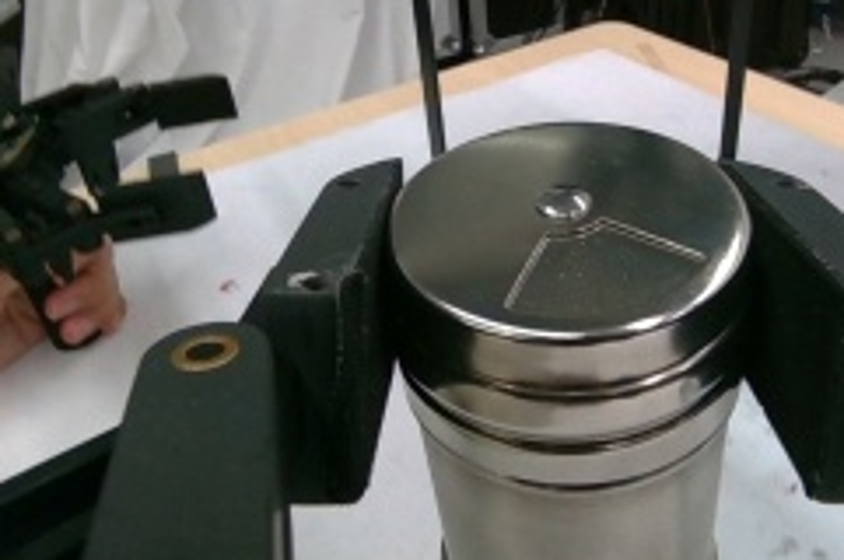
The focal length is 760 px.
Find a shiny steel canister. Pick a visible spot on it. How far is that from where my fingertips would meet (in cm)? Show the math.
Where the fingertips would meet: at (550, 220), depth ≈ 11.2 cm
Shiny steel canister: at (569, 225), depth ≈ 8.4 cm
Ahead = object depth - fingertip depth = 8.4 - 11.2 = -2.8 cm
Right of the fingertips ≈ 0.0 cm
Down from the fingertips ≈ -0.1 cm
Distance = √(ahead² + right² + down²) = √((-2.8)² + 0.0² + (-0.1)²) = 2.8 cm
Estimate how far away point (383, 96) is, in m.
0.648
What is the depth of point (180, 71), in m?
1.688
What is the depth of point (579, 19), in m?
2.212
